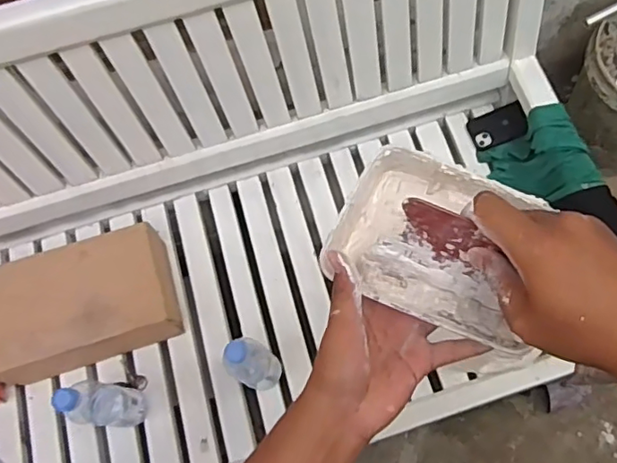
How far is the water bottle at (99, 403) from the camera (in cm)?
94.0
